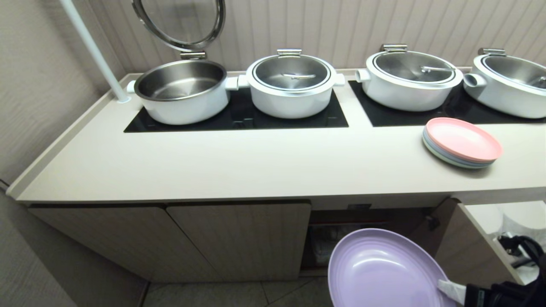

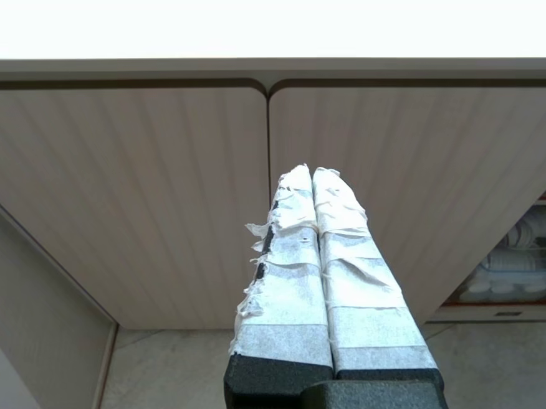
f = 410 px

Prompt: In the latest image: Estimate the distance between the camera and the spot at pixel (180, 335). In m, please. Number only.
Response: 1.163

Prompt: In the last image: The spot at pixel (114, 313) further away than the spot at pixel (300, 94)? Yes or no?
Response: Yes.

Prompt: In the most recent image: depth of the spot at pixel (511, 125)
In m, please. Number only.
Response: 0.474

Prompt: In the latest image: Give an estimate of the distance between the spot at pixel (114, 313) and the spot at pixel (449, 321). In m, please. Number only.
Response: 0.918

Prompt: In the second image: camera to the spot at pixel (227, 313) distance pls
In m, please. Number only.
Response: 1.009

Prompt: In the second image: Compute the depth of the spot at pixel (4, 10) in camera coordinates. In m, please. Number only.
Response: 0.455

